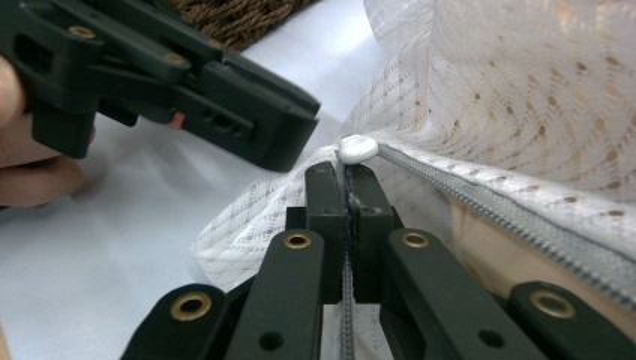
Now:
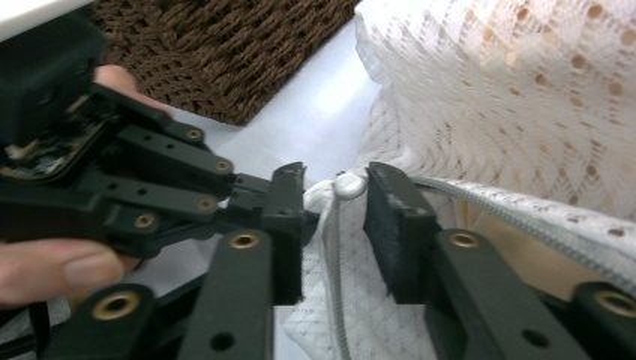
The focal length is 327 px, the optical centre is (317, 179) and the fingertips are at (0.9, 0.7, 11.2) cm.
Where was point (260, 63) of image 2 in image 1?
[242, 3]
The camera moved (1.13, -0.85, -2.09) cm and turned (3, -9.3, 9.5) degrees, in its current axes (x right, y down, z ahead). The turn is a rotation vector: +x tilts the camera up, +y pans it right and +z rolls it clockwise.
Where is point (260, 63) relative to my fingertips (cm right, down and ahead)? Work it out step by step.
In image 1: (242, 3)
Lens distortion: small
Without the rotation = (242, 3) rotated by (-3, 9.3, -9.5) degrees = (272, 39)
Shift in y = 39 - 63 = -24 px
Pixels from centre = 39 - 179 = -140 px
Depth = (focal length * move down - pixels from centre * move ahead) / shift = (327 * (-0.85) - (-140) * (-2.09)) / (-24) = (-277.95 - 292.6) / (-24) = -570.55 / (-24) = 23.8 cm
Right of the camera = (x - centre x) * depth / focal length = (260 - 317) * 23.8 / 327 = -4.1 cm
Down from the camera = (y - centre y) * depth / focal length = (63 - 179) * 23.8 / 327 = -8.4 cm
Offset = (right, down, depth) - fingertips = (-4.1, -8.4, 23.8) - (0.9, 0.7, 11.2) = (-5.0, -9.1, 12.6) cm
Between the fingers? no
